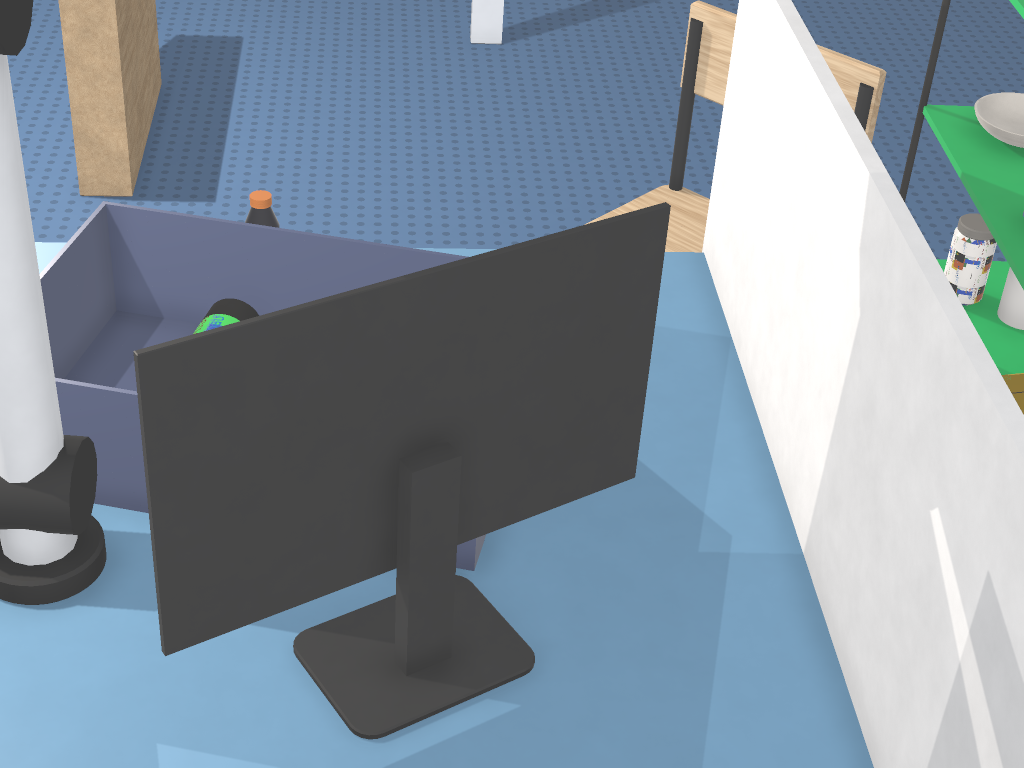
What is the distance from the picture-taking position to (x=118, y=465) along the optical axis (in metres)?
1.82

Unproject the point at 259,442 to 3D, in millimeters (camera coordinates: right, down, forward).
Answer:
(-224, 52, 1405)

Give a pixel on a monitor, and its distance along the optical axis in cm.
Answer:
(396, 455), 151.1 cm

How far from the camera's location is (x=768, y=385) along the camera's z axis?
2.03 meters

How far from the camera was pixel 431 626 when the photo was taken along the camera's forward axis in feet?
5.35

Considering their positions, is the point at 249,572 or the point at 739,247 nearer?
the point at 249,572

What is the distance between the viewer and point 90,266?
6.836 feet

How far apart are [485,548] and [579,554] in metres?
0.11

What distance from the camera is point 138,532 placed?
71.88 inches

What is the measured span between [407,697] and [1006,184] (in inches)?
41.46

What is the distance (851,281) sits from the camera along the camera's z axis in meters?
1.69

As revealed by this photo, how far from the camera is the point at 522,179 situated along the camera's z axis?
4197mm

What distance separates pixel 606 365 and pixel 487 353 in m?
0.16

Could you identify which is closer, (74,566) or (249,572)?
(249,572)

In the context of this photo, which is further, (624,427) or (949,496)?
(624,427)

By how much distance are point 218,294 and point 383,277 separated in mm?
239

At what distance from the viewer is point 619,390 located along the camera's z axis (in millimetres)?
1646

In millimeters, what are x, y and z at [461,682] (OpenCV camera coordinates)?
(-52, 310, 1649)
